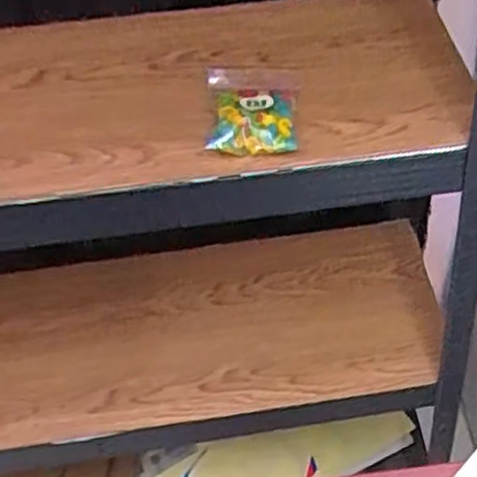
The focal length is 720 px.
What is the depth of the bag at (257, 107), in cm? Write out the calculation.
Edge pixels: (205, 143), (298, 143)
Physical span ~ 8.7 cm
Span in the image = 298 - 205 = 93 px
Depth = focal length * physical span / span in the image = 720 * 8.7 / 93 = 67.4 cm
